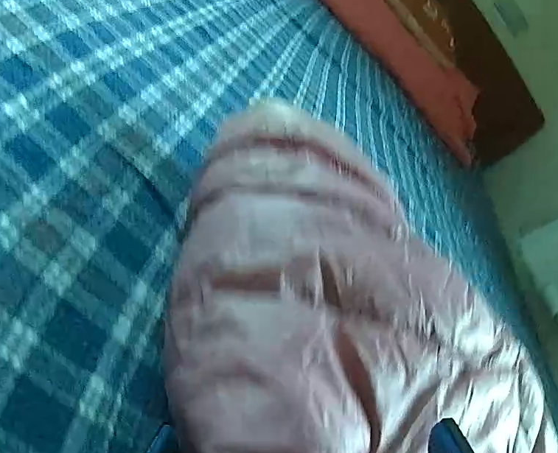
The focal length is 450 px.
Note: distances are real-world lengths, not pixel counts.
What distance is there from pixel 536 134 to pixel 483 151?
10.22 inches

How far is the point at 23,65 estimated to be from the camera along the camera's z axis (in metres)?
0.18

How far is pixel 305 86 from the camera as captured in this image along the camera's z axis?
19.51 inches

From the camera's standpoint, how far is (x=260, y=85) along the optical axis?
1.286 ft

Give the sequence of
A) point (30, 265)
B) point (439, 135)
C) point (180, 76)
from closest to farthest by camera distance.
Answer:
point (30, 265) < point (180, 76) < point (439, 135)

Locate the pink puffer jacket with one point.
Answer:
[306,398]

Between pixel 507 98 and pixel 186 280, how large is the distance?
1.75 m

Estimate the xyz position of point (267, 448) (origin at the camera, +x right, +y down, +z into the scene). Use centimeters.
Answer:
(-0.3, 5.8, 10.8)

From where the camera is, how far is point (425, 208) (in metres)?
0.62

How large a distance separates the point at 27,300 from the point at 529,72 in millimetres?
1894

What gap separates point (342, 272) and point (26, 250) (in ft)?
0.37

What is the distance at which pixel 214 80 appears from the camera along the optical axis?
1.077 feet

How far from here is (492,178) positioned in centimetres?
163.8

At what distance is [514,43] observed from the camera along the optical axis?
1.50 metres

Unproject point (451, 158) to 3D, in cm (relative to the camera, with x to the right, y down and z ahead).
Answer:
(46.7, -20.0, 117.7)

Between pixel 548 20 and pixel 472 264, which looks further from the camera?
pixel 548 20

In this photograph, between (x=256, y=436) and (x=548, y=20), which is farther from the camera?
(x=548, y=20)

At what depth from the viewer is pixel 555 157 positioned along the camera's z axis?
4.841ft
